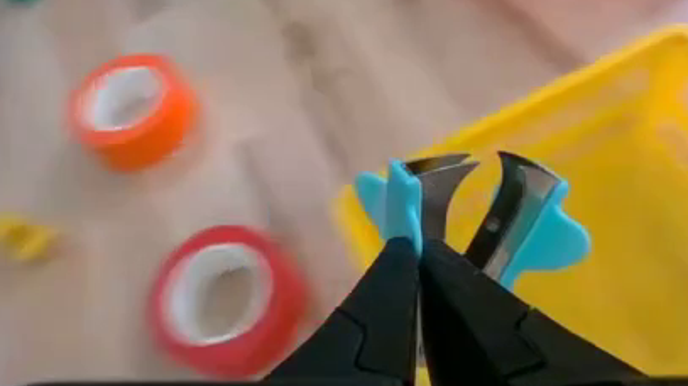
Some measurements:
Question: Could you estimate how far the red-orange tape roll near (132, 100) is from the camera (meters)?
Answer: Somewhere near 0.316 meters.

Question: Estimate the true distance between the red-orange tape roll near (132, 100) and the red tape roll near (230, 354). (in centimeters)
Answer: My estimate is 17.4 centimeters.

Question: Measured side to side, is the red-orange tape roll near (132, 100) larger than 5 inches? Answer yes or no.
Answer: no

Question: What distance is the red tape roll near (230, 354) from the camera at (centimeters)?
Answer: Roughly 21.3 centimeters.

